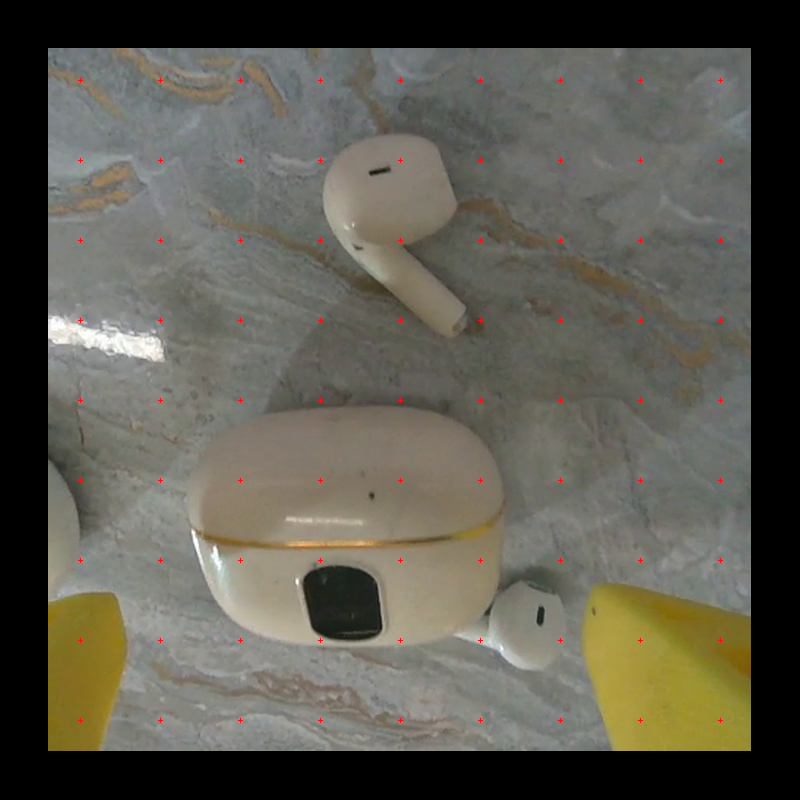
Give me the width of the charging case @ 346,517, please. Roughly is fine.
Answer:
5 cm
